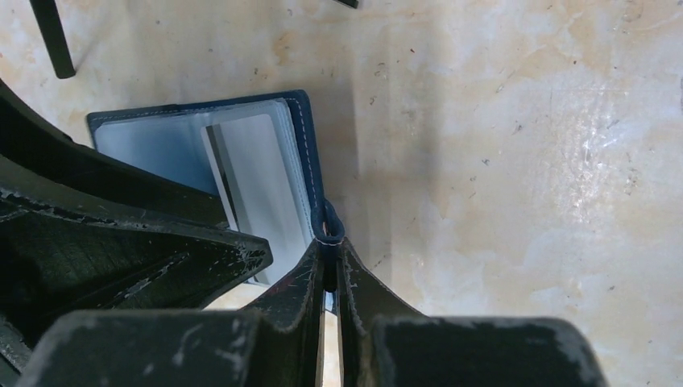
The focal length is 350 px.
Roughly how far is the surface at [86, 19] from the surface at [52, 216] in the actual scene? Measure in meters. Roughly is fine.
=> 0.16
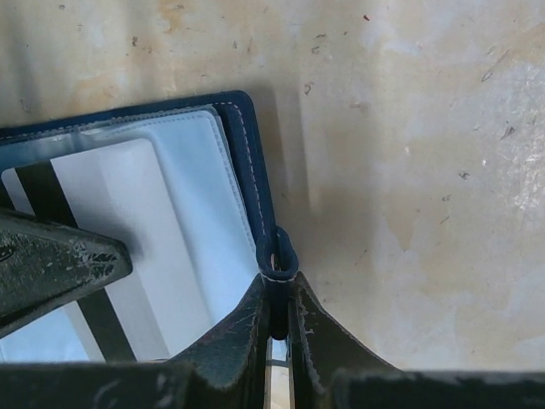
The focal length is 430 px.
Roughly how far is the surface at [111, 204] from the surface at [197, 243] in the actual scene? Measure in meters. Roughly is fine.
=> 0.03
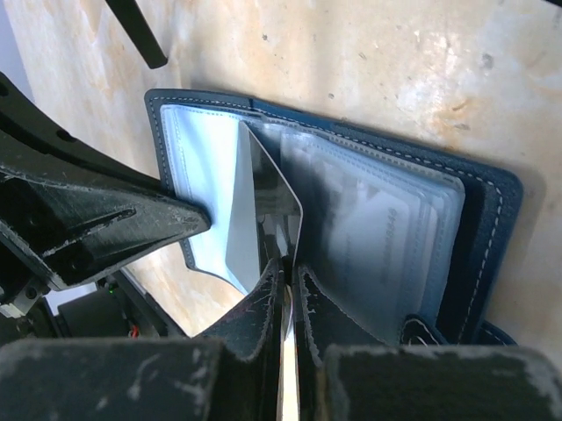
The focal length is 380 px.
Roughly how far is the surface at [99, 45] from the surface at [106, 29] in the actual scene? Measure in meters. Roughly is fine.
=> 0.02
